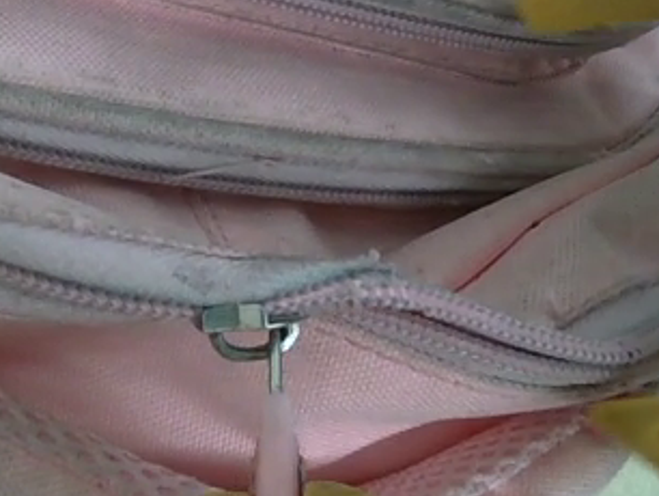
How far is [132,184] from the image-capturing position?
0.396ft

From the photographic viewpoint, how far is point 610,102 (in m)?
0.161

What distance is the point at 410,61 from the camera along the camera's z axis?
0.469 ft

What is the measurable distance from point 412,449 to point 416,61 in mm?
64

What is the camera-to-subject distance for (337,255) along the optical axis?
133 millimetres

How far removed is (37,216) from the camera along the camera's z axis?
0.282 feet

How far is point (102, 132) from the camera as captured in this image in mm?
114

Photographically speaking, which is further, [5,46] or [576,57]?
[576,57]

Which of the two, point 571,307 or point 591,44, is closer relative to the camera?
point 571,307

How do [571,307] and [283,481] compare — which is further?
[571,307]

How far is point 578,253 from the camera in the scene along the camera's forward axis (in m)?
0.128

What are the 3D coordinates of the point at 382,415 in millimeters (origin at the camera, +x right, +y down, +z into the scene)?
(7, 22, 114)

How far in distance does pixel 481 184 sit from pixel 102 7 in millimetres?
69

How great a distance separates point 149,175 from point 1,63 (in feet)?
0.084

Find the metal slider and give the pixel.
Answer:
[248, 333]

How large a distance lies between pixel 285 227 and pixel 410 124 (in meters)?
0.027

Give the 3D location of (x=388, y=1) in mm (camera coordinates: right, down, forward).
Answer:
(9, -39, 132)

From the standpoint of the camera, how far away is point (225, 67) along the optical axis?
12.4 centimetres
